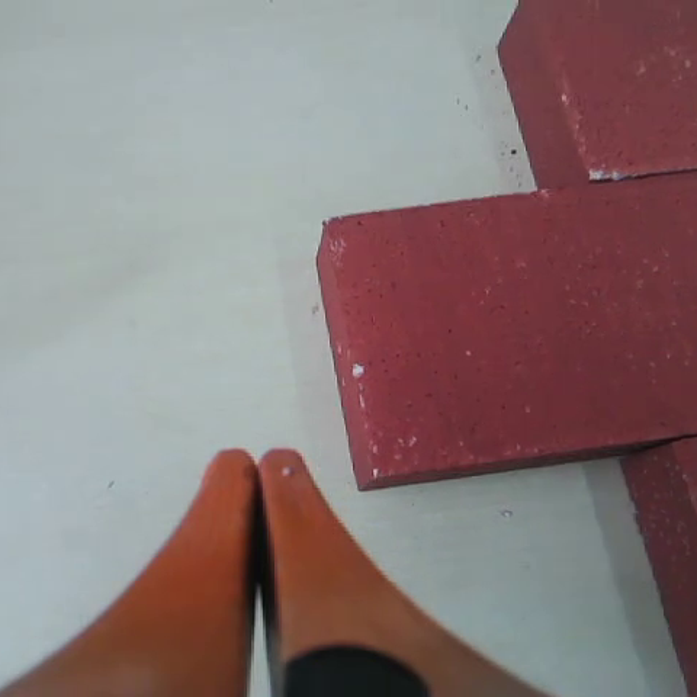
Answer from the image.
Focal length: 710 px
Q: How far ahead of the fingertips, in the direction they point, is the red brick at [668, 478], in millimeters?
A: ~161 mm
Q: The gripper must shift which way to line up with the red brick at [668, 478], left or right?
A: Right
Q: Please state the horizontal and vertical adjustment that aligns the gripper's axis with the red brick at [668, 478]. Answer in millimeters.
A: Right by 176 mm, down by 100 mm
